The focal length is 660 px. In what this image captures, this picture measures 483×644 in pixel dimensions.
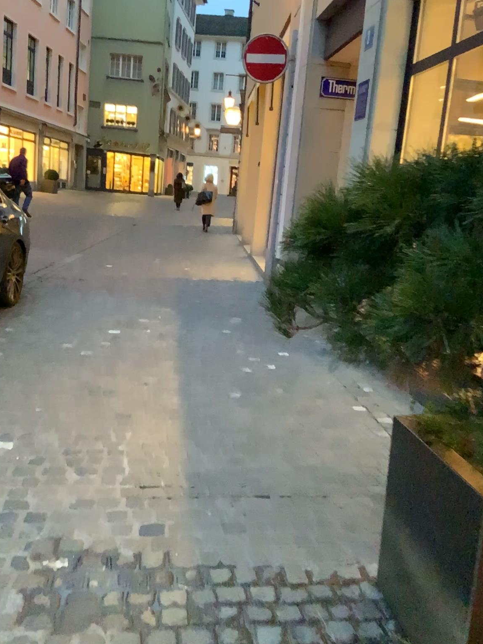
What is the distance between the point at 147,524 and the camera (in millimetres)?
2517

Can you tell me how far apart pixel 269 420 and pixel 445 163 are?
236cm

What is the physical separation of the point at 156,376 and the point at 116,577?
2.29 meters

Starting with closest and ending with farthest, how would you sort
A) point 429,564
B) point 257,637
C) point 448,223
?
point 448,223 → point 429,564 → point 257,637

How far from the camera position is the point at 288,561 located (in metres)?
2.34

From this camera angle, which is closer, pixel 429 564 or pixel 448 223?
pixel 448 223

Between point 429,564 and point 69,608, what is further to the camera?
point 69,608

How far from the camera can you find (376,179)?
1724 mm

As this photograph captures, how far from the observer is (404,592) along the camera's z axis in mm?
2025

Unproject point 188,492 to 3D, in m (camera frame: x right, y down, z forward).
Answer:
(-0.22, 0.72, 2.80)

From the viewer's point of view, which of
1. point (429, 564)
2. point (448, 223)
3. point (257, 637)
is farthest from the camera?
point (257, 637)

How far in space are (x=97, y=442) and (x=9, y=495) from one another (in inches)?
25.3

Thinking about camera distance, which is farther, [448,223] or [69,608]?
[69,608]

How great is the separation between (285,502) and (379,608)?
72cm

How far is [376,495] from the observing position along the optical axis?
9.36ft

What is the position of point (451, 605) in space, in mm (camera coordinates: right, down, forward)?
(533, 719, 1703)

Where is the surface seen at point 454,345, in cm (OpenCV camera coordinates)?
(45, 5, 140)

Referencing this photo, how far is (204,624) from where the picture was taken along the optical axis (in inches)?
78.5

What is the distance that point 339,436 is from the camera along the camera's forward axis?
3.54 m

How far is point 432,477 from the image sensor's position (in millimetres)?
1806

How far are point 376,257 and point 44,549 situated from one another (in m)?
1.53

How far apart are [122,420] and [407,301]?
245 cm

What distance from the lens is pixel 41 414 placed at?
3606 millimetres
